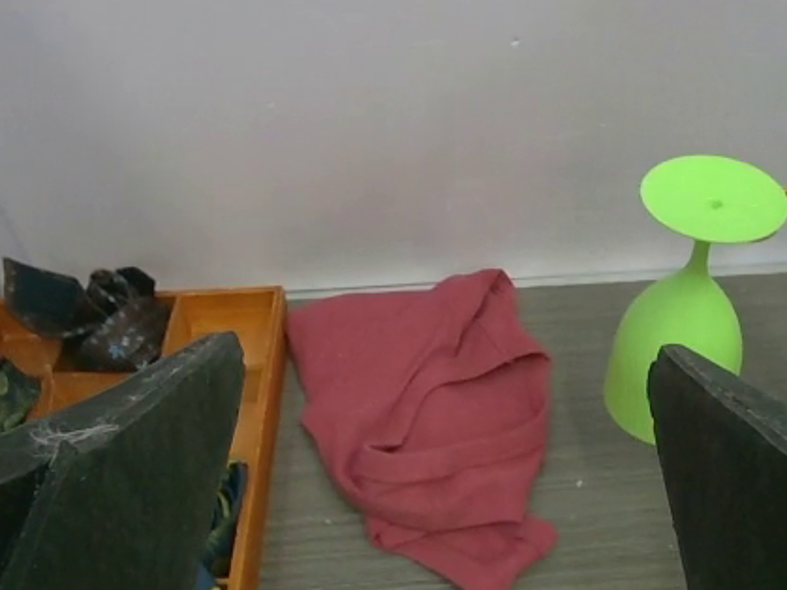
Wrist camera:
sensor-to-red cloth @ (427, 384) distance = 0.575 meters.
Euclidean distance the wooden tray @ (248, 312) to the red cloth @ (427, 384) = 0.178 meters.
